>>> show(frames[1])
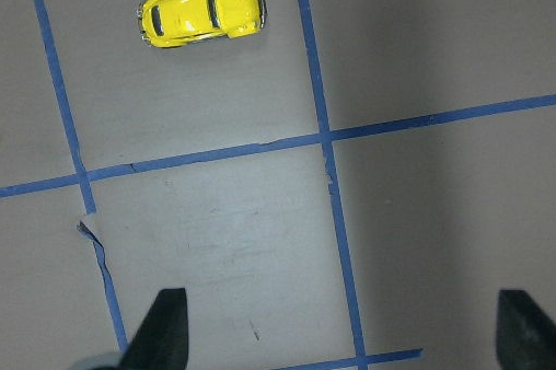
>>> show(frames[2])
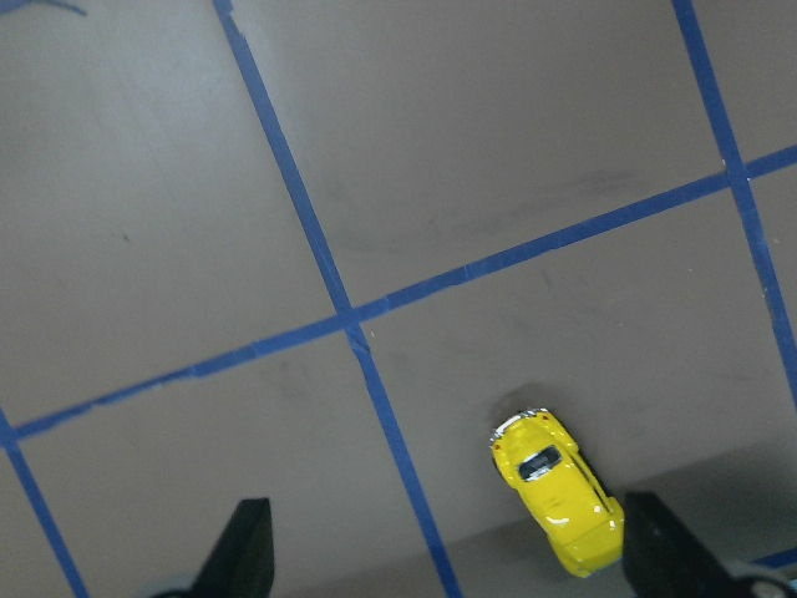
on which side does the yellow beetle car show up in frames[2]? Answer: Right.
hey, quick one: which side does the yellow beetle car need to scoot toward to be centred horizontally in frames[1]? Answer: Right.
